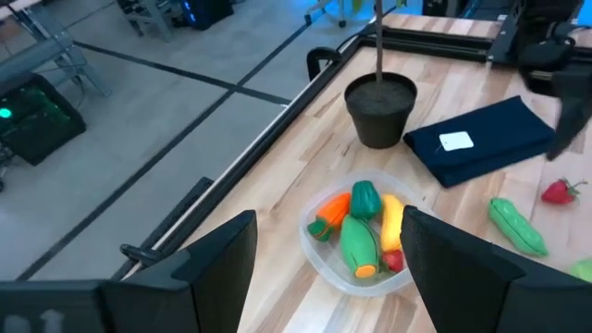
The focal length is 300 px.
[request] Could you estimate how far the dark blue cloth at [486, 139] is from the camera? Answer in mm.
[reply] 517 mm
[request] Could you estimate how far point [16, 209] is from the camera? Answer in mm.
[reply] 1912 mm
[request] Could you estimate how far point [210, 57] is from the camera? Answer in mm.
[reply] 2758 mm
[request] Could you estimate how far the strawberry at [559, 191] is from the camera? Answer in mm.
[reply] 415 mm
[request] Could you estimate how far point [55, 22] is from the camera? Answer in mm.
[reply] 2264 mm
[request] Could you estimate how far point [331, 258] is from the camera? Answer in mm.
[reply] 435 mm
